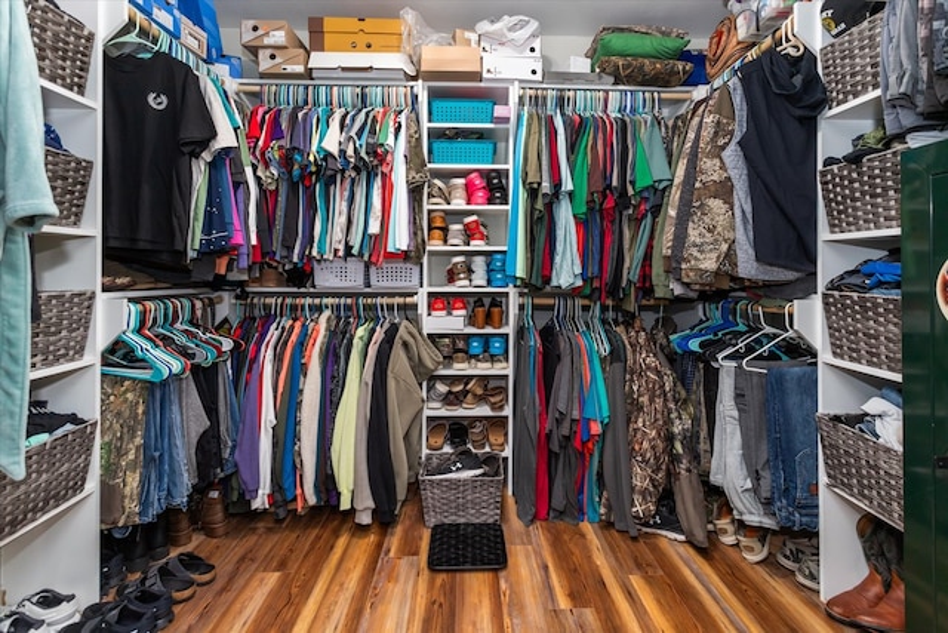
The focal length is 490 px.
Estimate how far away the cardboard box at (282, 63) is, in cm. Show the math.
Opposite edges: (257, 63), (308, 63)
Physical size across the line of sight ~ 24.6 cm
Size in pixels = 308 - 257 = 51 px
Depth = focal length * physical size / size in pixels = 490 * 24.6 / 51 = 236.4 cm
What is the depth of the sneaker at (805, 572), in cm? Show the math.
Opposite edges: (811, 552), (812, 591)
Physical size across the line of sight ~ 14.1 cm
Size in pixels = sqrt((812 - 811)**2 + (591 - 552)**2) = 39 px
Depth = focal length * physical size / size in pixels = 490 * 14.1 / 39 = 177.2 cm
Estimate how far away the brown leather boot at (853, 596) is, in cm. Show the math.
Opposite edges: (831, 617), (882, 576)
Physical size across the line of sight ~ 21.1 cm
Size in pixels = sqrt((882 - 831)**2 + (617 - 576)**2) = 65 px
Depth = focal length * physical size / size in pixels = 490 * 21.1 / 65 = 159.1 cm
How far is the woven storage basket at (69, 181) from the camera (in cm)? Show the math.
Opposite edges: (68, 151), (55, 225)
Physical size across the line of sight ~ 22.6 cm
Size in pixels = sqrt((68 - 55)**2 + (225 - 151)**2) = 75 px
Depth = focal length * physical size / size in pixels = 490 * 22.6 / 75 = 147.7 cm
